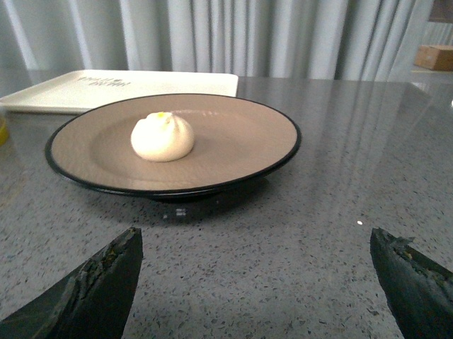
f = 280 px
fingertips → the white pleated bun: 166 millimeters.
